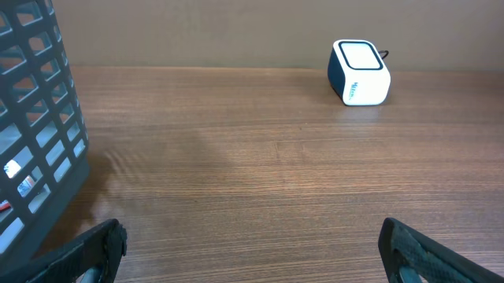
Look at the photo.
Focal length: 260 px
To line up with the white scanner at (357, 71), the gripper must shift right.
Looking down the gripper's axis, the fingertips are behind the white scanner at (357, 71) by 40.5 cm.
